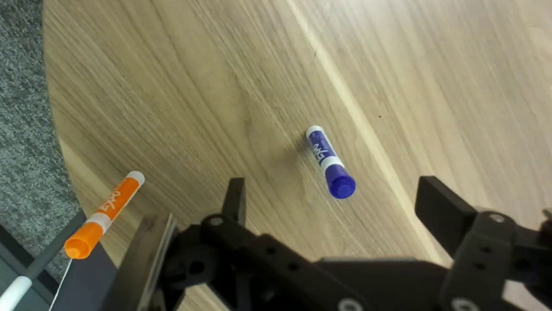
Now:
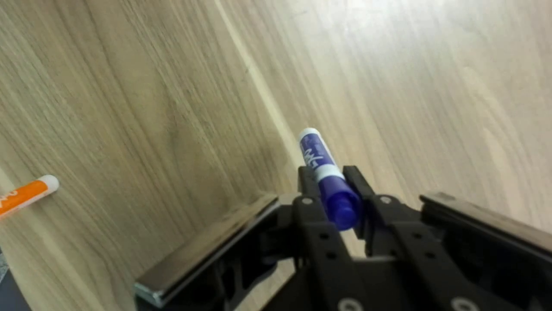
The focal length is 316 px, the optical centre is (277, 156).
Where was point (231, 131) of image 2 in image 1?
[301, 114]
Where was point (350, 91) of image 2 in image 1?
[417, 63]
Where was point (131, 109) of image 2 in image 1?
[205, 102]
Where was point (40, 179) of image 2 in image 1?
[129, 175]
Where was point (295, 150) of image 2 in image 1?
[364, 126]
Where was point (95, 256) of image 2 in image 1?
hidden
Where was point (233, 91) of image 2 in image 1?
[303, 75]
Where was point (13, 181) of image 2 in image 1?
[102, 180]
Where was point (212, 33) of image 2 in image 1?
[279, 18]
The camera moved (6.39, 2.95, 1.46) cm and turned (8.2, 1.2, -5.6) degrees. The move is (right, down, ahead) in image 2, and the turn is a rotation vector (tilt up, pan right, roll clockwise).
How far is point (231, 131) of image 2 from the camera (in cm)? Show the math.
Match in image 1: (301, 114)
Lens distortion: small
Without the rotation = (301, 114) rotated by (-8.2, -1.2, 5.6) degrees = (296, 162)
Shift in x = 296 − 231 = 65 px
Pixels from centre = 296 − 277 = 19 px
Depth = (focal length × move right − pixels from centre × move ahead) / shift = (316 × 6.39 − 19 × 1.46) / 65 = (2019.24 − 27.74) / 65 = 1991.5 / 65 = 30.6 cm
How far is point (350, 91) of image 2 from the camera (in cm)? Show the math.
Match in image 1: (417, 63)
Lens distortion: small
Without the rotation = (417, 63) rotated by (-8.2, -1.2, 5.6) degrees = (411, 124)
Shift in x = 411 − 350 = 61 px
Pixels from centre = 411 − 277 = 134 px
Depth = (focal length × move right − pixels from centre × move ahead) / shift = (316 × 6.39 − 134 × 1.46) / 61 = (2019.24 − 195.64) / 61 = 1823.6 / 61 = 29.9 cm
